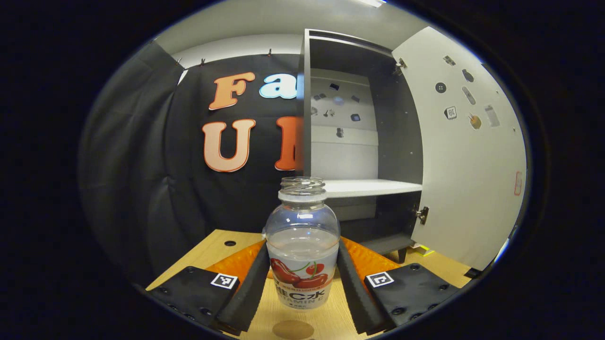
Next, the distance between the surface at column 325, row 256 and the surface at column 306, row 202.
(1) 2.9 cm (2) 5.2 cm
(2) 5.2 cm

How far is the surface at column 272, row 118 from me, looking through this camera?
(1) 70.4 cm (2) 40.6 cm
(1) 70.4 cm

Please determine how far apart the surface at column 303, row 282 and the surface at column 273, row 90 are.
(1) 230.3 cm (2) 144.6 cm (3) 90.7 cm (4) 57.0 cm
(3) 90.7 cm

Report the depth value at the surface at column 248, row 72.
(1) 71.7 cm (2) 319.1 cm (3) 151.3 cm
(1) 71.7 cm

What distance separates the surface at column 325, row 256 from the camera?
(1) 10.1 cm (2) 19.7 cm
(1) 10.1 cm

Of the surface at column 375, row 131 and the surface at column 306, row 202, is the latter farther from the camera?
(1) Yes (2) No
(2) No

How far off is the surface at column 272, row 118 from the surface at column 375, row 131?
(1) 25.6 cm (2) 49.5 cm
(2) 49.5 cm

